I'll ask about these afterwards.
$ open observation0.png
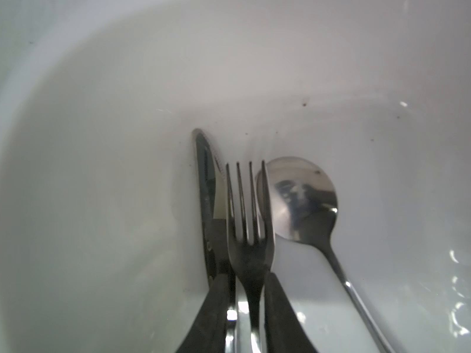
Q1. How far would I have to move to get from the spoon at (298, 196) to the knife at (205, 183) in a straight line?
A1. about 4.6 cm

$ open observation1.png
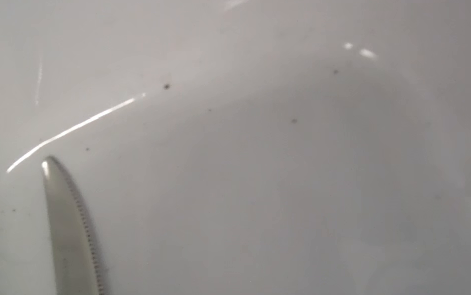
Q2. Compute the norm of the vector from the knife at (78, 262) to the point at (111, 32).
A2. about 6.5 cm

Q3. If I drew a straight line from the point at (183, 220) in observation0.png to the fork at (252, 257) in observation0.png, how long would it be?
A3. about 3.9 cm

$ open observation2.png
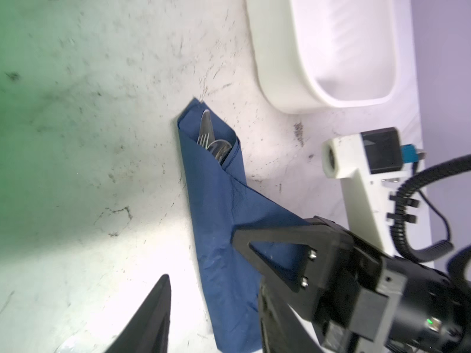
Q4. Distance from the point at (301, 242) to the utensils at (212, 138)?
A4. about 11.1 cm

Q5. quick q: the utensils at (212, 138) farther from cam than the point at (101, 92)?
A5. yes

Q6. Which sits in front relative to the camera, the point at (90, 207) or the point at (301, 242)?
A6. the point at (90, 207)

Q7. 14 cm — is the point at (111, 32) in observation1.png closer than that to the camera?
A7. yes

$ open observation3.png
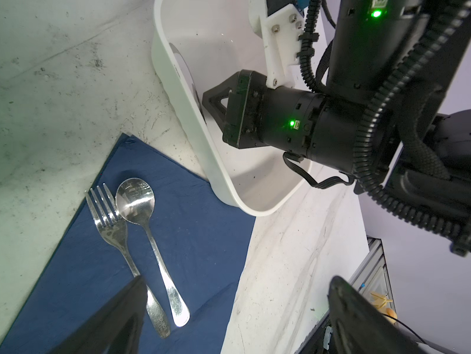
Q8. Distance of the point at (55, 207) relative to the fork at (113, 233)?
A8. about 5.1 cm

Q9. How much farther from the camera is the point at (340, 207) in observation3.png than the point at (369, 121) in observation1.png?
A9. 35.9 cm

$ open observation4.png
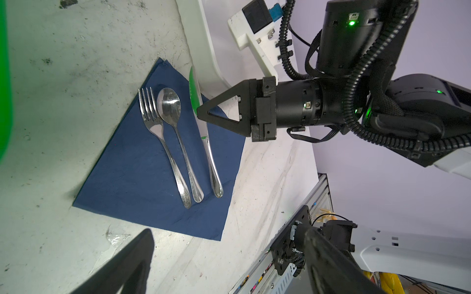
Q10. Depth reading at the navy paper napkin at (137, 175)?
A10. about 20.7 cm

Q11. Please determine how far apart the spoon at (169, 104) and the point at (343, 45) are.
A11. about 21.4 cm

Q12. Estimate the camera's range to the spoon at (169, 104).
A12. about 23.6 cm

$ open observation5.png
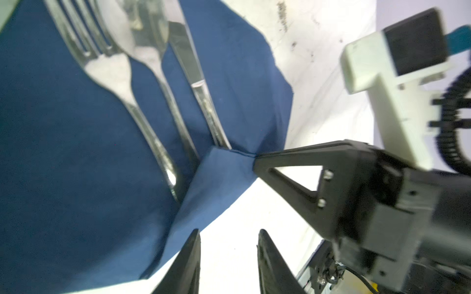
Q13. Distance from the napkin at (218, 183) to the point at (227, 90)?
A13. about 7.4 cm

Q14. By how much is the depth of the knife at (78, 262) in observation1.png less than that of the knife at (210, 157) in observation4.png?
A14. 19.0 cm

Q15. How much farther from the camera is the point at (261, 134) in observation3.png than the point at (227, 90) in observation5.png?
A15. 5.6 cm

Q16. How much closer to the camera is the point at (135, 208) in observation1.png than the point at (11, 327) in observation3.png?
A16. 6.6 cm

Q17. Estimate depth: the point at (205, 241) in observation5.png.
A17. about 14.4 cm

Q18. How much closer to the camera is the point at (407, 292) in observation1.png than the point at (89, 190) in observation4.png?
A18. 8.4 cm

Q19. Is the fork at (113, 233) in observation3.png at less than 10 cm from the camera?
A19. no

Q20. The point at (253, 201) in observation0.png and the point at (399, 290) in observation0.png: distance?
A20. about 8.6 cm

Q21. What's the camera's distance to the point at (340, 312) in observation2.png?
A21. about 14.0 cm

